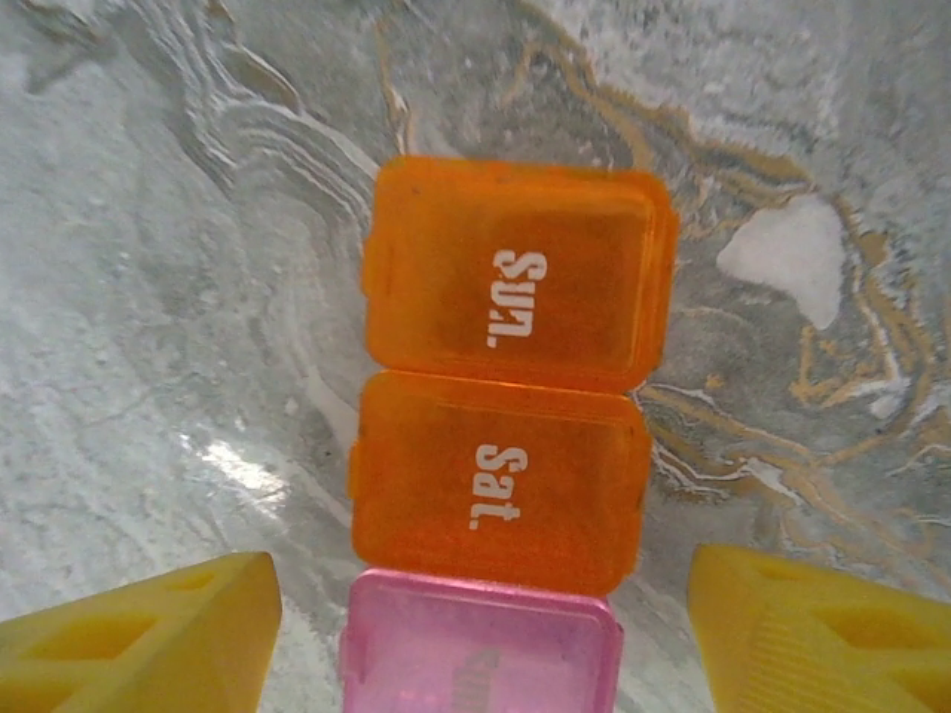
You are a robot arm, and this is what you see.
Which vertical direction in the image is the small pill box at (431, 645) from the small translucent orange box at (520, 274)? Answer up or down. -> Down
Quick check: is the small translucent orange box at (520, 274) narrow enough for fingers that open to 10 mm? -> Nope
